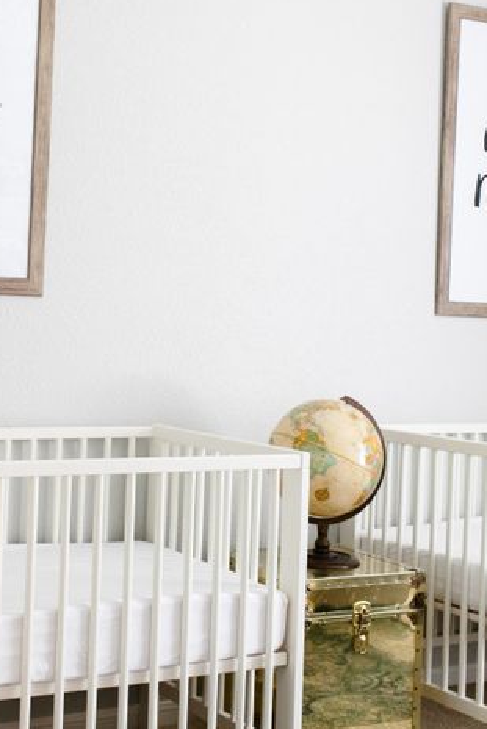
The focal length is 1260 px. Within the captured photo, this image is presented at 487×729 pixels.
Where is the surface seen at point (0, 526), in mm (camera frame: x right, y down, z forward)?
(-413, 276, 2138)

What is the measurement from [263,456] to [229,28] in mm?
1262

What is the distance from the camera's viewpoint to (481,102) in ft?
11.9

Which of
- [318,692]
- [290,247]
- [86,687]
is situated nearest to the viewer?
[86,687]

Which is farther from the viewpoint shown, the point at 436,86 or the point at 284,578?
the point at 436,86

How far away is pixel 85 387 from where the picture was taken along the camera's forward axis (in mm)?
3023

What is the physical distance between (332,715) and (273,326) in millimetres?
1020

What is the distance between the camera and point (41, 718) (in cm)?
300

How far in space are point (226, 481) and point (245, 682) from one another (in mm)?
437

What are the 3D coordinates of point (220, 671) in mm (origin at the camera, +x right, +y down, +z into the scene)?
(-46, 591, 2449)

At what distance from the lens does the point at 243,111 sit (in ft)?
10.6

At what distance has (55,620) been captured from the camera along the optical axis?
7.36 ft

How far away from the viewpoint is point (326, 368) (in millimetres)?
3392

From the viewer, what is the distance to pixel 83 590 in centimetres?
241

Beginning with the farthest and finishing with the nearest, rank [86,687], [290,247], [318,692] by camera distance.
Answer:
[290,247] > [318,692] > [86,687]

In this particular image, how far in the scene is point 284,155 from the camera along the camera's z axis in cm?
329

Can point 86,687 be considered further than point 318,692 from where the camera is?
No

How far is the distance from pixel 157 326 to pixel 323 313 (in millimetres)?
502

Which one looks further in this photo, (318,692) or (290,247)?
(290,247)

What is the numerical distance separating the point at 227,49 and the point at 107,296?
719mm

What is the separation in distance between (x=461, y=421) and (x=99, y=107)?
1.41 m

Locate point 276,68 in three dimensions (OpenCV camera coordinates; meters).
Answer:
(0.09, -0.78, 3.26)

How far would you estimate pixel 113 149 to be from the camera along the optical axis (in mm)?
3026
